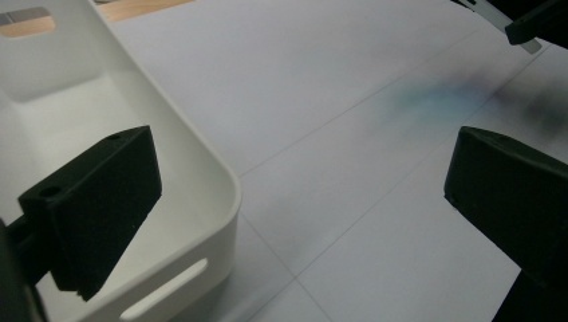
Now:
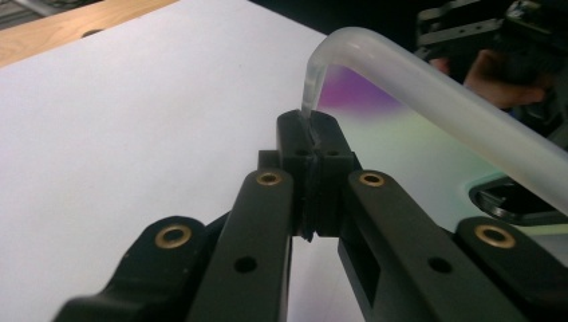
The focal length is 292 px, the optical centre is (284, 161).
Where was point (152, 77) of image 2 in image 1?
[294, 15]
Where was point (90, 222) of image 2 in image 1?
[240, 88]
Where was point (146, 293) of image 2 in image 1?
on the gripper
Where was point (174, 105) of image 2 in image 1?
[307, 35]
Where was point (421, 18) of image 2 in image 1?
moved
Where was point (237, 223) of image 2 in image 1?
on the gripper
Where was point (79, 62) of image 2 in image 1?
[247, 0]
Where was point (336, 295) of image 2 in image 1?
[406, 180]
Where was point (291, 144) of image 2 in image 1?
moved
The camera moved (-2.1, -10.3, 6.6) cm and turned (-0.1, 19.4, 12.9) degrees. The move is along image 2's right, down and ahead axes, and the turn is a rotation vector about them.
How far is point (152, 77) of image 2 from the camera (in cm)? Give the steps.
Same point in image 1: (294, 15)
Lens distortion: small
Without the rotation = (294, 15) rotated by (0.1, -19.4, -12.9) degrees = (157, 18)
Shift in y = 18 − 77 = -59 px
Pixels from centre = 18 − 161 = -143 px
Depth = (focal length × move down − pixels from centre × move ahead) / shift = (292 × (-10.3) − (-143) × 6.6) / (-59) = (-3007.6 − (-943.8)) / (-59) = -2063.8 / (-59) = 35.0 cm
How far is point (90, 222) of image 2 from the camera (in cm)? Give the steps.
Same point in image 1: (240, 88)
Lens distortion: small
Without the rotation = (240, 88) rotated by (0.1, -19.4, -12.9) degrees = (111, 103)
Shift in y = 103 − 222 = -119 px
Pixels from centre = 103 − 161 = -58 px
Depth = (focal length × move down − pixels from centre × move ahead) / shift = (292 × (-10.3) − (-58) × 6.6) / (-119) = (-3007.6 − (-382.8)) / (-119) = -2624.8 / (-119) = 22.1 cm
